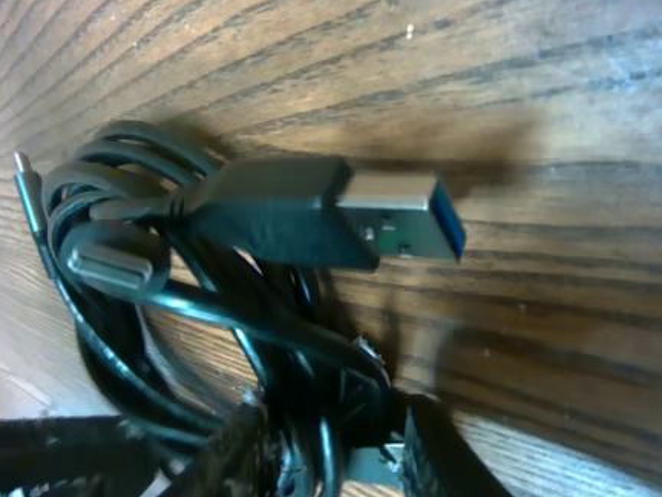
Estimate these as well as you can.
(1) How far sideways must you move the gripper to be aligned with the flat rectangular USB plug at pixel (393, 226)?
Solution: Right 0.006 m.
(2) What up/down adjustment of the end effector, in its own frame, centers it on the flat rectangular USB plug at pixel (393, 226)?
Solution: Up 0.041 m.
